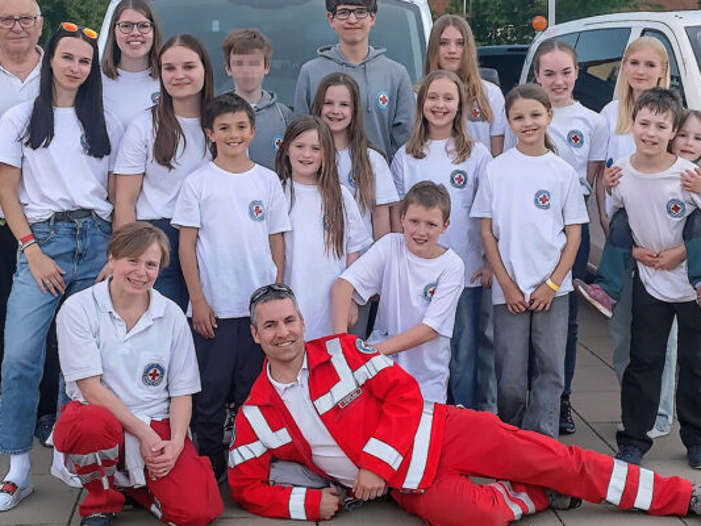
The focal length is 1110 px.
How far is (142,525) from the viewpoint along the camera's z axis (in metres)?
4.22

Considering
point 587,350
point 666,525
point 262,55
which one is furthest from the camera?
point 587,350

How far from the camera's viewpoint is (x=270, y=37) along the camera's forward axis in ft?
20.2

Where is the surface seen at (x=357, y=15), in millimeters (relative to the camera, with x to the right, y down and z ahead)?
(30, -1145, 5123)

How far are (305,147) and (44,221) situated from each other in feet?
3.68

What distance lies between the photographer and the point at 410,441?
13.6 ft

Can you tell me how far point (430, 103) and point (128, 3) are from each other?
4.58 ft

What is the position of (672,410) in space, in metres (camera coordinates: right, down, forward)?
(1.50, 0.69, 5.19)

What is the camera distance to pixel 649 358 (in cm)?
476

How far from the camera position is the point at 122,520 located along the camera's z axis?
14.0 feet

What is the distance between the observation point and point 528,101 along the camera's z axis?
4.69 meters

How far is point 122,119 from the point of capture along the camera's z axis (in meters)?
4.76

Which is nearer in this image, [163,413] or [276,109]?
[163,413]

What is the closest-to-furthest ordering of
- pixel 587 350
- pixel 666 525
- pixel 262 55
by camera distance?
pixel 666 525, pixel 262 55, pixel 587 350

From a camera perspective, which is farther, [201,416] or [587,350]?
[587,350]

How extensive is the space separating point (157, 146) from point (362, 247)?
0.97 m

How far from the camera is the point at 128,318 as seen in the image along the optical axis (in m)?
4.24

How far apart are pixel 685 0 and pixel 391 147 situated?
1807 centimetres

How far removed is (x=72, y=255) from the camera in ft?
15.0

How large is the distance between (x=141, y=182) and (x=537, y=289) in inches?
67.8

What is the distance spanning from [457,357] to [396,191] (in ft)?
2.65

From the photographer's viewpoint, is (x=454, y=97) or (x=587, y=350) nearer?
(x=454, y=97)

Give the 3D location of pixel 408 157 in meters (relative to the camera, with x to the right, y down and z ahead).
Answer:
(0.26, -0.47, 4.96)
